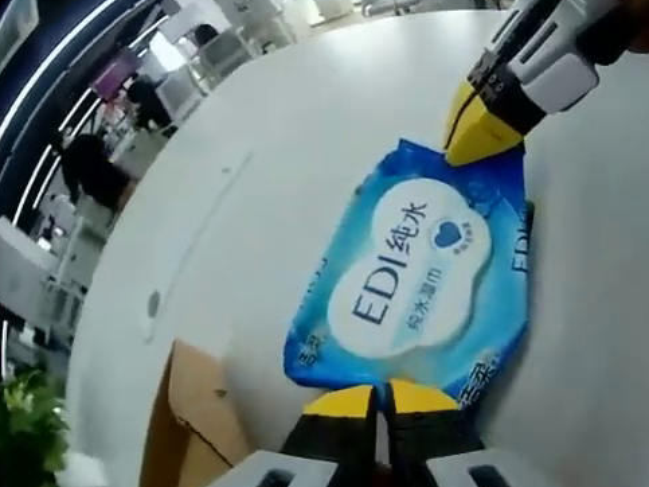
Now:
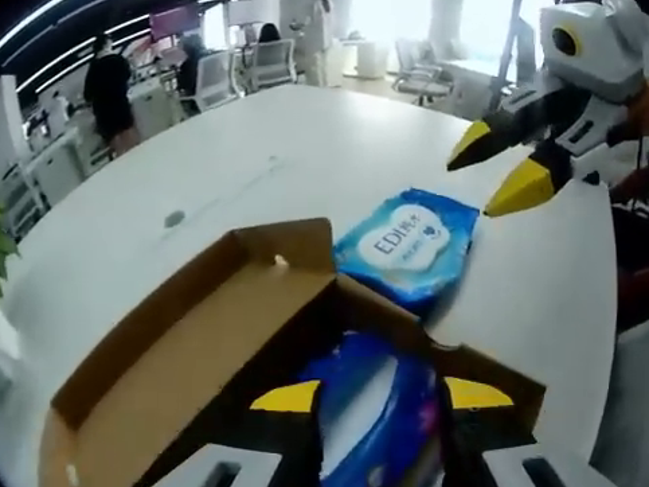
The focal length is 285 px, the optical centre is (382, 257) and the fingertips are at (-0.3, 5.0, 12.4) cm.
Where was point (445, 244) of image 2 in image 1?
[485, 255]
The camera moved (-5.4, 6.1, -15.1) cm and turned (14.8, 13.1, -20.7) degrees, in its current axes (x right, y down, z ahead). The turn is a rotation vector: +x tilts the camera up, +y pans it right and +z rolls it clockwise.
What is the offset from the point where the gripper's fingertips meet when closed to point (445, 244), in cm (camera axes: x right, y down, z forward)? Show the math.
Same point in image 1: (485, 255)
Lens distortion: small
Corrected for the turn = (485, 255) rotated by (-14.8, -13.1, 20.7) degrees = (401, 352)
Parallax in y = 352 - 244 = 108 px
Pixels from centre = 352 - 257 = 95 px
Depth = (focal length * move down - pixels from centre * move ahead) / parallax = (285 * 6.1 - 95 * (-15.1)) / 108 = (1738.5 - (-1434.5)) / 108 = 3173 / 108 = 29.4 cm
Right of the camera = (x - centre x) * depth / focal length = (445 - 382) * 29.4 / 285 = 6.5 cm
Down from the camera = (y - centre y) * depth / focal length = (244 - 257) * 29.4 / 285 = -1.3 cm
Offset = (right, down, depth) - fingertips = (6.5, -1.3, 29.4) - (-0.3, 5.0, 12.4) = (6.8, -6.3, 17.0) cm
Between the fingers? no
